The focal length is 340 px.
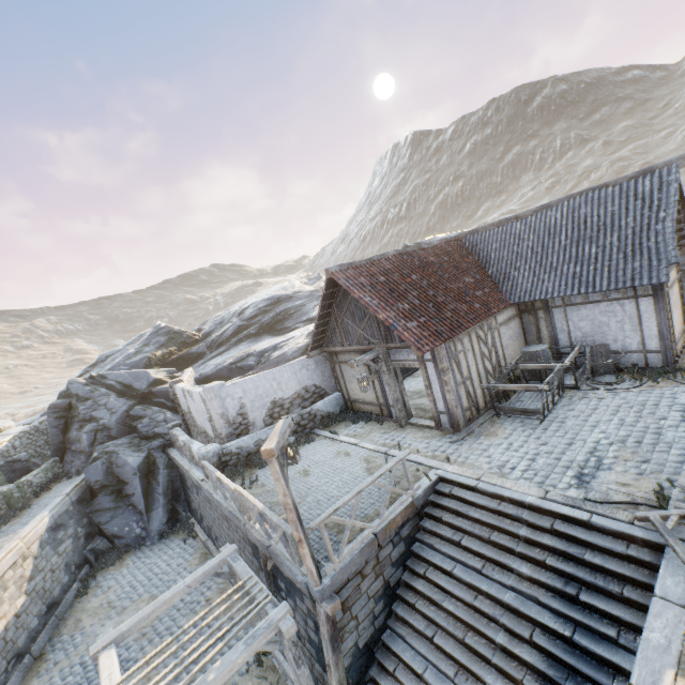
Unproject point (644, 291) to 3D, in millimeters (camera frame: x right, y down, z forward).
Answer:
(9063, -1524, 10266)

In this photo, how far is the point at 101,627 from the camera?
38.3 feet

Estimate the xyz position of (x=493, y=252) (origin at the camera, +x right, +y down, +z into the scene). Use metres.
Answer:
(6.21, -3.71, 14.04)

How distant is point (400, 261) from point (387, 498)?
27.8 feet

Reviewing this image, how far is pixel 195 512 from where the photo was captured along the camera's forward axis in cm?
1549

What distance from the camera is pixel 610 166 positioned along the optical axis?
192 feet

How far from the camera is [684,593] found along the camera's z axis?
474cm

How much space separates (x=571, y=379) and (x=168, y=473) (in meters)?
18.1

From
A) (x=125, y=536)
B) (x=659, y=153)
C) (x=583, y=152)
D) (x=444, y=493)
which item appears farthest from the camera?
(x=583, y=152)

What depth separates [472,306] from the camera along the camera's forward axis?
1180 centimetres

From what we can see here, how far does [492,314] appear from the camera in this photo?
38.5ft

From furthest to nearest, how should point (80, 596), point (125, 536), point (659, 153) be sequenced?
point (659, 153)
point (125, 536)
point (80, 596)

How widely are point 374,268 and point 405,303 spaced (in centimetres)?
198

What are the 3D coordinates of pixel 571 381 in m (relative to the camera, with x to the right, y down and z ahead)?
(7.68, 1.31, 11.51)

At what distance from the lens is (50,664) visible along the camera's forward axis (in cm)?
1082

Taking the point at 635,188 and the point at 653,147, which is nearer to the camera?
the point at 635,188

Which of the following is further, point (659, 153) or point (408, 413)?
point (659, 153)

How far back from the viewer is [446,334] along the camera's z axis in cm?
1027

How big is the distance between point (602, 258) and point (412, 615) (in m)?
11.3

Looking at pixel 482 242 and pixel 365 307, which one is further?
pixel 482 242

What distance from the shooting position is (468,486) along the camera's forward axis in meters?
8.22

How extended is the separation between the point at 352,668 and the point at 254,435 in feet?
25.4

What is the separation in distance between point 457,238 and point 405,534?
12712 millimetres
